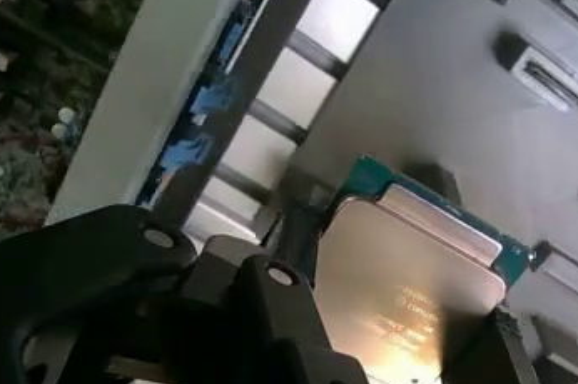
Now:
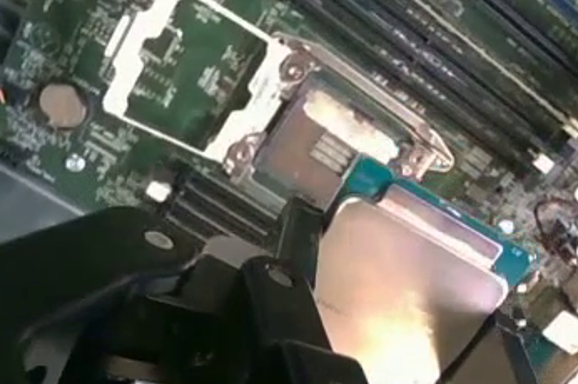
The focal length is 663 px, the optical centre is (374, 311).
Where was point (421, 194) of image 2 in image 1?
moved
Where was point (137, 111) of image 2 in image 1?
out of view
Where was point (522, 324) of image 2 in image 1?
hidden
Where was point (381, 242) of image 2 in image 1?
moved
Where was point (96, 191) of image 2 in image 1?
out of view
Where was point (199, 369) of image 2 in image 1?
on the gripper
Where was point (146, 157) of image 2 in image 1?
out of view
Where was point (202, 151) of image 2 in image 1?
out of view
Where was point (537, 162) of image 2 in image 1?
out of view
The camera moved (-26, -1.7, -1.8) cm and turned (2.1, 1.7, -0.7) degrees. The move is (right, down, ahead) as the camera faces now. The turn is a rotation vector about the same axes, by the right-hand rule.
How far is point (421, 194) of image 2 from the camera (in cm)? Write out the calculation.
In image 1: it moved, so can't triangulate
Depth ≈ 13.4 cm
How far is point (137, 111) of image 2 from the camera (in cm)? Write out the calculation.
In image 1: out of view, so can't triangulate
Depth ≈ 30.6 cm
